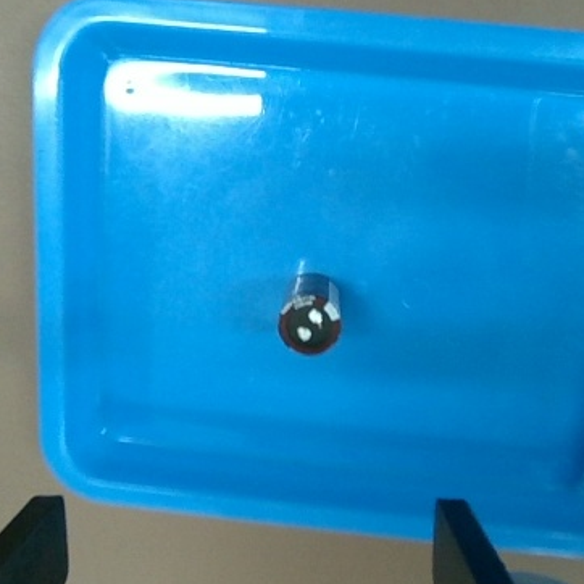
Q: Horizontal alignment with the blue tray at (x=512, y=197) requires moving which way, left or right?
A: right
Q: How far does the arm still need to advance before the fingertips are even with the blue tray, in cm? Round it.
A: 17 centimetres
Q: quick one: wrist camera frame, up or down for the fingers to point at the blue tray
A: up
